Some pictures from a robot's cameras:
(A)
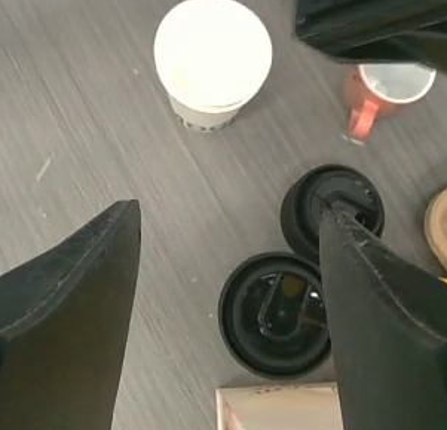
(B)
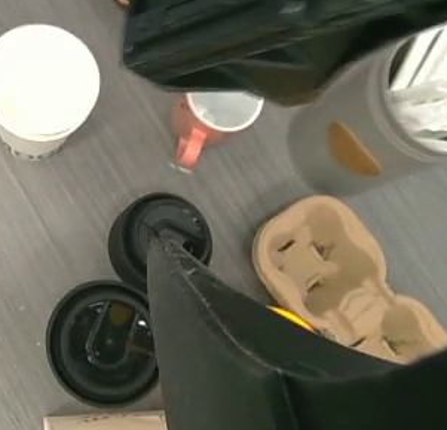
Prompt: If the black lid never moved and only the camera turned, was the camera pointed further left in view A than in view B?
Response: Yes.

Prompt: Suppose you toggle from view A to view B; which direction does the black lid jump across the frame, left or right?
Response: Left.

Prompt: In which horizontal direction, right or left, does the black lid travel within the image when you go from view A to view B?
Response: Left.

